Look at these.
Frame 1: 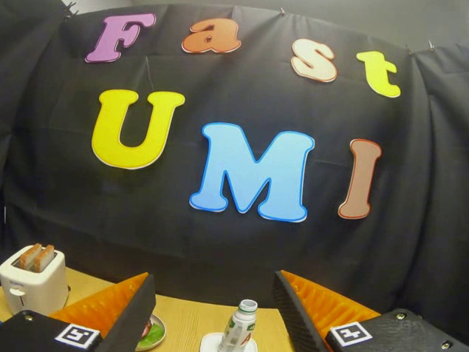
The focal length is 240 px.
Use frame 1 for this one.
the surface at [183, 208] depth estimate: 676 mm
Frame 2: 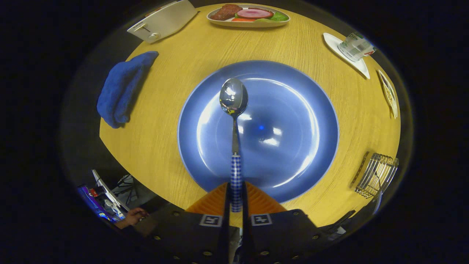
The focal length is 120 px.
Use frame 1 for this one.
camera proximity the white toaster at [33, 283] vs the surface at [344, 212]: the white toaster at [33, 283]
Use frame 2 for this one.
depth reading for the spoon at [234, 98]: 138 mm
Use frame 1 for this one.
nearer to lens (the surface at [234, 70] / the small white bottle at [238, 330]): the small white bottle at [238, 330]
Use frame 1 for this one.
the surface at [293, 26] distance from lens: 753 mm
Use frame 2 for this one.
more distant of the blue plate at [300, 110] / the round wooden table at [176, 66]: the round wooden table
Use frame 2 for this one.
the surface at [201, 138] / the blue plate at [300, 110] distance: 138 mm
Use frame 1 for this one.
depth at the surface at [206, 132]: 697 mm
